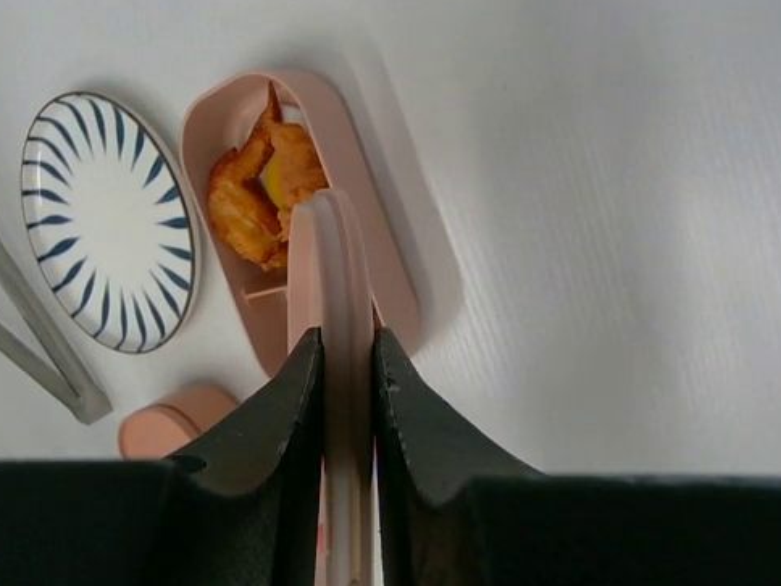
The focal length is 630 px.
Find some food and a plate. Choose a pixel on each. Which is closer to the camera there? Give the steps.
Food: pixel (252, 210), depth ≈ 37.4 cm
Plate: pixel (108, 217), depth ≈ 48.8 cm
Comparison: 37.4 < 48.8
Answer: food
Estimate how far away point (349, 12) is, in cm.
33.8
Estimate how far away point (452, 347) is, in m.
0.358
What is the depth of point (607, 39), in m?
0.274
